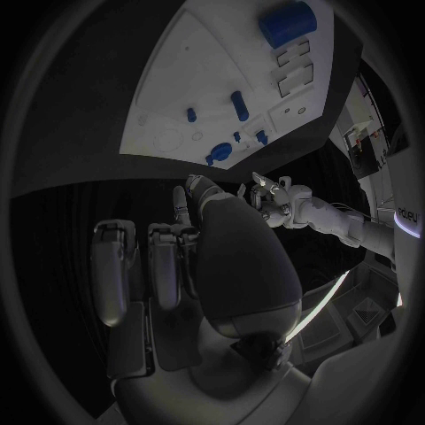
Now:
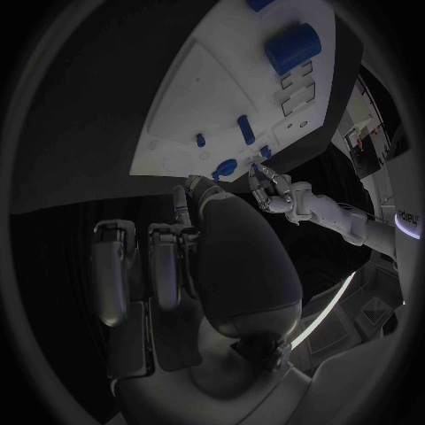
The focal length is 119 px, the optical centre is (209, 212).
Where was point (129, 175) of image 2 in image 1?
[119, 154]
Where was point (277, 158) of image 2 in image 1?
[274, 146]
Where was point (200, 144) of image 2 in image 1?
[191, 119]
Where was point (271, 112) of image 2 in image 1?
[267, 93]
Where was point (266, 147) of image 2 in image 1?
[262, 132]
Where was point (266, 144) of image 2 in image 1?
[263, 129]
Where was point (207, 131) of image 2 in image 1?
[198, 105]
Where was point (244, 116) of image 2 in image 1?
[238, 92]
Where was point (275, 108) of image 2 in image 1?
[272, 89]
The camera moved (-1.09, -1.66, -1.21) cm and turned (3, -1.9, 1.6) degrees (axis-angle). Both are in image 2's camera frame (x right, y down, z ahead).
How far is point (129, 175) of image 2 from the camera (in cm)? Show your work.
Match in image 1: (119, 154)
Lens distortion: too large to triangulate
Depth by eye ≈ 21.5 cm
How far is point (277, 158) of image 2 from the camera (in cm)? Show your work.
Match in image 1: (274, 146)
Lens distortion: too large to triangulate
Depth by eye ≈ 41.1 cm
